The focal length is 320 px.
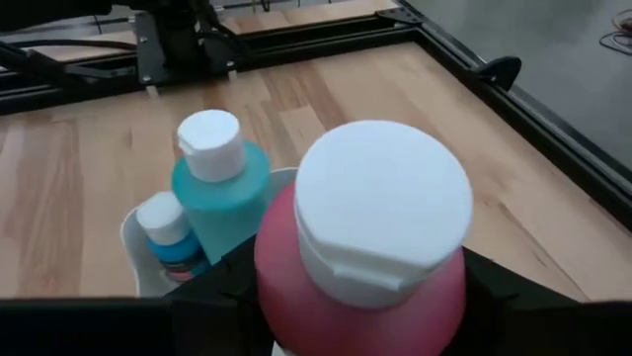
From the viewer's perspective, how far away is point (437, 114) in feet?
1.360

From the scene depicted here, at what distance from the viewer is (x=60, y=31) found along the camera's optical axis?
50.8cm

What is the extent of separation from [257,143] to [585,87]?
254.5 centimetres

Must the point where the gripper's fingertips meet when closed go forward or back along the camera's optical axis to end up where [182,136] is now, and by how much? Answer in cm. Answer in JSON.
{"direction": "forward", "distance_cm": 3.1}

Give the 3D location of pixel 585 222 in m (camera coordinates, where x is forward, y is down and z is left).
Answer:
(0.313, 0.043, -0.266)

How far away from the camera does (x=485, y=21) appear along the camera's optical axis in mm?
2629

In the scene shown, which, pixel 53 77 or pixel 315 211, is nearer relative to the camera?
pixel 315 211

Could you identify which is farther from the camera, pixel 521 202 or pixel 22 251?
pixel 521 202

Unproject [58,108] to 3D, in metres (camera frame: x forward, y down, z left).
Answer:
(0.400, -0.090, 0.325)

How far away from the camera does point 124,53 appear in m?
0.452

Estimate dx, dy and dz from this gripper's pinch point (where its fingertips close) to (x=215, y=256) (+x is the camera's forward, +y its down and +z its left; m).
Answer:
(0.082, 0.028, 0.070)

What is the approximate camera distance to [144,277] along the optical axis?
21.8 cm

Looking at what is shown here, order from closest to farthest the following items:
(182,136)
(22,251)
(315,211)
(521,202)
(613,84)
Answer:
1. (315,211)
2. (182,136)
3. (22,251)
4. (521,202)
5. (613,84)

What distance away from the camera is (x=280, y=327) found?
0.204ft

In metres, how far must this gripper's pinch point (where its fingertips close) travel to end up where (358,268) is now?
0.067

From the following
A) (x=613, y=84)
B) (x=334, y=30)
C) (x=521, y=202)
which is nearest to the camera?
(x=521, y=202)

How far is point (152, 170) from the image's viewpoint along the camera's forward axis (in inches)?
13.39

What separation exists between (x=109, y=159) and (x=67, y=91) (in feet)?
0.421

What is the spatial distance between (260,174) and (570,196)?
34.3 cm

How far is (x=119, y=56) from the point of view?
1.465 ft

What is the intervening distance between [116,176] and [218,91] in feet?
0.562

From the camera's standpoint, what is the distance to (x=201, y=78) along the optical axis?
437mm

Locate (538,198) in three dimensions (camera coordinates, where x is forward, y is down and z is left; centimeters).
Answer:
(33.1, 2.0, -23.3)

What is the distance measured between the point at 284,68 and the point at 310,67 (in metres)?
0.038

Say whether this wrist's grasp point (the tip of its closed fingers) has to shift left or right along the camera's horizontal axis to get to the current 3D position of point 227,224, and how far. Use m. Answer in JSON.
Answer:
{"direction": "left", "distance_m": 0.056}

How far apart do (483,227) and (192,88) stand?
0.394 metres

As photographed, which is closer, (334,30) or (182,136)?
(182,136)
